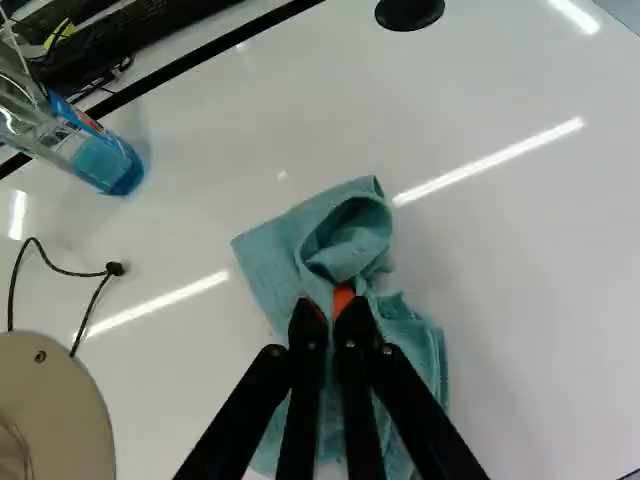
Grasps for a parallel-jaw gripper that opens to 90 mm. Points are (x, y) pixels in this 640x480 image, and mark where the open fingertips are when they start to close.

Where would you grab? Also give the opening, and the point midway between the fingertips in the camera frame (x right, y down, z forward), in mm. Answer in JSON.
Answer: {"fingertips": [[91, 307], [98, 265]], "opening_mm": 48, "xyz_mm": [-264, 42, 264]}

